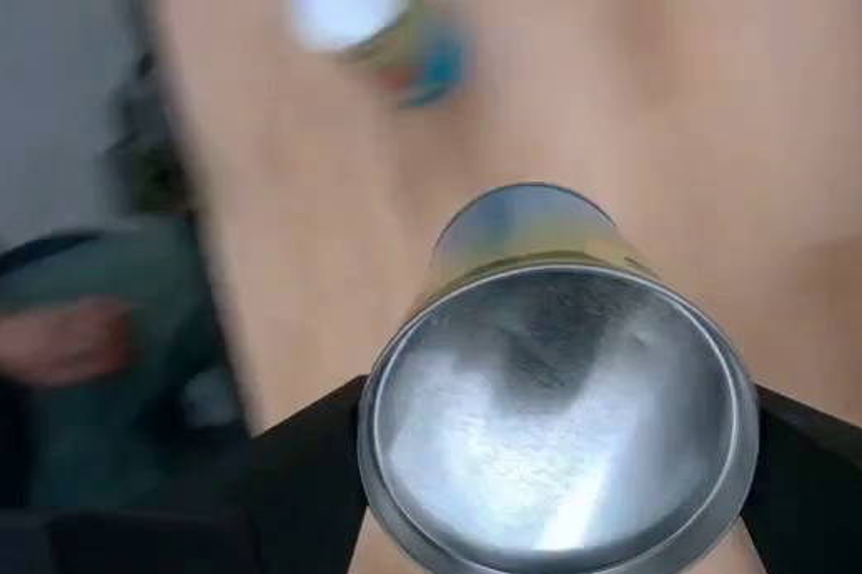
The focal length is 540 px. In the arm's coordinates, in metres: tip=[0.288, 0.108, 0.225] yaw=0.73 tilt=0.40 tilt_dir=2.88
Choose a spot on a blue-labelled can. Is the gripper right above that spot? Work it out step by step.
Blue-labelled can: pixel (553, 436)
Going straight down, the gripper lands at: (554, 396)
Offset right in the image ≈ 0.004 m
Offset up in the image ≈ -0.002 m
Image right, in the arm's axes = (cos(yaw), sin(yaw)) = (cos(0.73), sin(0.73)) = (0.745, 0.667)
Image up, in the arm's axes = (-sin(yaw), cos(yaw)) = (-0.667, 0.745)
Move = offset right × image right + offset up × image up = 0.004 × (0.745, 0.667) + (-0.002) × (-0.667, 0.745) = (0.004, 0.001) m
New position = tip + move = (0.288, 0.108) + (0.004, 0.001) = (0.292, 0.109) m
Length of the move = √(0.004² + 0.001²) = 0.004 m
Lined up (within 0.02 m)? 0.004 < 0.02, so yes
